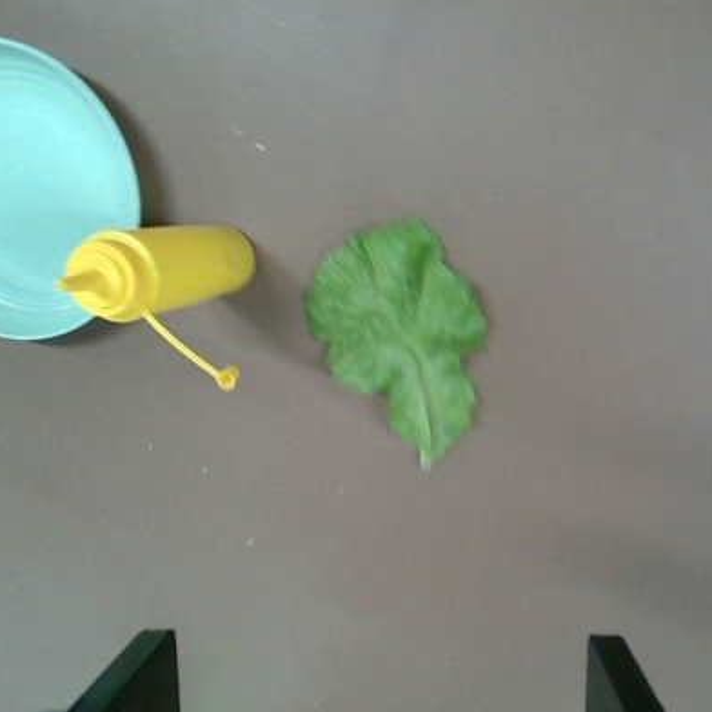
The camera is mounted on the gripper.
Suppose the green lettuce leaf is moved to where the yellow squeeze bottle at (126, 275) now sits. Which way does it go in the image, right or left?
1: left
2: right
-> 1: left
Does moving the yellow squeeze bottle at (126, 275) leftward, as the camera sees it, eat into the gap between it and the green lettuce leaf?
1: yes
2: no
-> 2: no
